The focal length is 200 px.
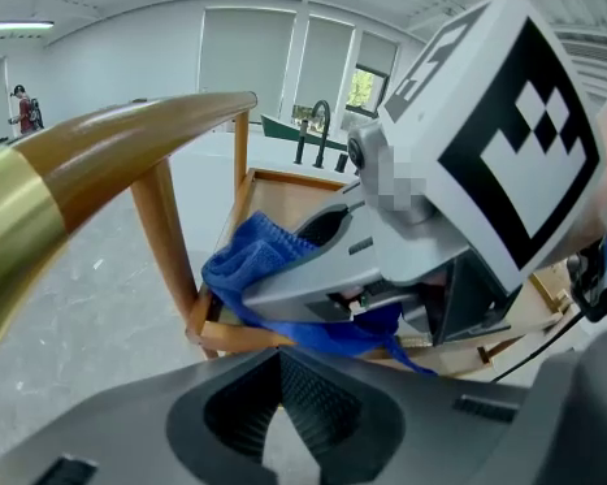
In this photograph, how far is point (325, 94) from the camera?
3243 mm

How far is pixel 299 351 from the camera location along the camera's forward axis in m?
0.08

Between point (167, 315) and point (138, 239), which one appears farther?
point (138, 239)

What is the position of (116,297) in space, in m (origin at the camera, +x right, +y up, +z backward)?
(-0.917, -0.268, -0.698)

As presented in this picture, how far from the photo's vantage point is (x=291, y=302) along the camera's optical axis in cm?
11.3

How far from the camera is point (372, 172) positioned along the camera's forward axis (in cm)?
11.1

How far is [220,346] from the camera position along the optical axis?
0.374 ft

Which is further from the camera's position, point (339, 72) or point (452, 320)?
point (339, 72)

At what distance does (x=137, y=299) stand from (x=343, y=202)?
3.492ft

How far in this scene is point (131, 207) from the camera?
1265 mm

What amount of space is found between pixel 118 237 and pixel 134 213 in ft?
1.02

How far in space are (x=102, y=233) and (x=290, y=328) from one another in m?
1.62

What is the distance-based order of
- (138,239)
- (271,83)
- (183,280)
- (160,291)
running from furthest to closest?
(271,83) > (138,239) > (160,291) > (183,280)

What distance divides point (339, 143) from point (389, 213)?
261.5 cm

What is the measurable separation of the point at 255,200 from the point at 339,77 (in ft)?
13.58

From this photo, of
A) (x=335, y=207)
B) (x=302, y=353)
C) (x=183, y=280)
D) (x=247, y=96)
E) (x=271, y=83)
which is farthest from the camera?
(x=271, y=83)

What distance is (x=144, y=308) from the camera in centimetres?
71.7

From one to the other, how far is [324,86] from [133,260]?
3999 millimetres

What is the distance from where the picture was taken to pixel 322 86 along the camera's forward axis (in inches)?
123.58

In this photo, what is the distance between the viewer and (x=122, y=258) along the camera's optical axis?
878 mm

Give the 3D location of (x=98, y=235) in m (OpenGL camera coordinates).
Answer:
(-1.401, 0.061, -0.934)

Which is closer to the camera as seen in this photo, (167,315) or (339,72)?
(167,315)

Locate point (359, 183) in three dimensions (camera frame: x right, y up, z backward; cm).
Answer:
(4.2, 4.3, -14.3)
